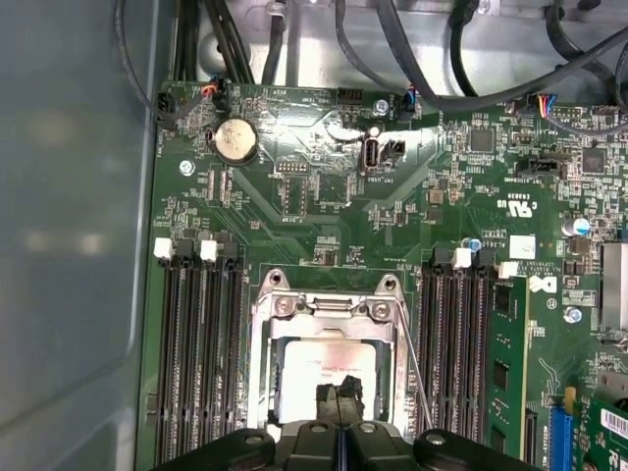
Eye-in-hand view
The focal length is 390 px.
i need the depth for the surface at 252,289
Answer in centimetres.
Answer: 19.0
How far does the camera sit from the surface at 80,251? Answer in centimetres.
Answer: 13.7
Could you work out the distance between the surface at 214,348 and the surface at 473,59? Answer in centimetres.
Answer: 20.5
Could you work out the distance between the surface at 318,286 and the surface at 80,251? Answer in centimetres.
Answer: 10.3
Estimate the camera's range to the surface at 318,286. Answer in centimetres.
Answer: 19.2
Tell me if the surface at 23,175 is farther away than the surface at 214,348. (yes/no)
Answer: No
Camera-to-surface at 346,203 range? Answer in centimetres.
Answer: 19.4
